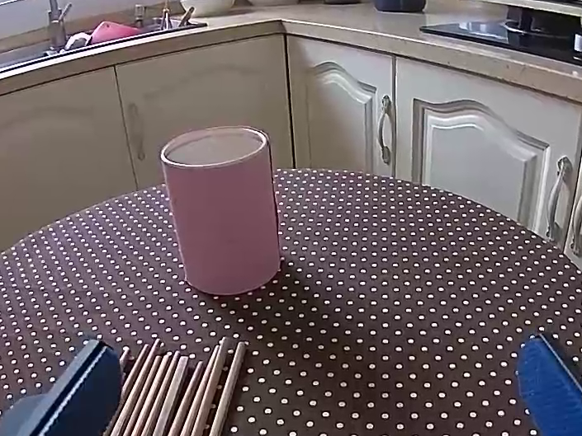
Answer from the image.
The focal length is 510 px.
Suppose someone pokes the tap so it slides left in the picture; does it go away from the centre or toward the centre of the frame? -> away from the centre
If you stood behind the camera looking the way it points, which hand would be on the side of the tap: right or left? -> left
